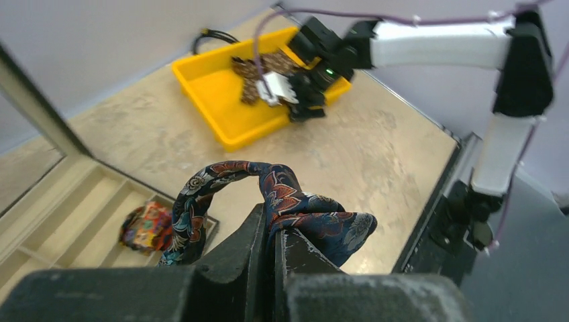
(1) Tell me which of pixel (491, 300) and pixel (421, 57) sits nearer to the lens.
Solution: pixel (421, 57)
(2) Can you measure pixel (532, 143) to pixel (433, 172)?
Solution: 278 mm
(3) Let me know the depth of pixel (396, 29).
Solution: 448 mm
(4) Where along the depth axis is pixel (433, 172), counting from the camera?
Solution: 747 mm
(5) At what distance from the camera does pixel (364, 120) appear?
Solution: 778 mm
